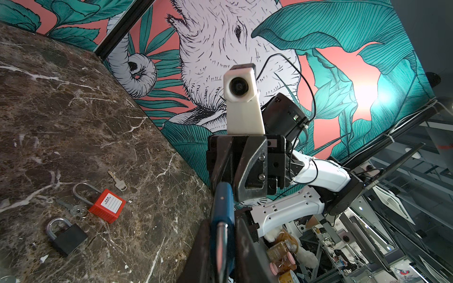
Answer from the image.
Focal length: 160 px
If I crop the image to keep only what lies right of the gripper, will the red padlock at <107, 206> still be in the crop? no
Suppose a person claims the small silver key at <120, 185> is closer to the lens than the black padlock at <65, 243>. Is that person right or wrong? wrong
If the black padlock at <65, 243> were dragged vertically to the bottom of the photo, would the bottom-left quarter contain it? yes
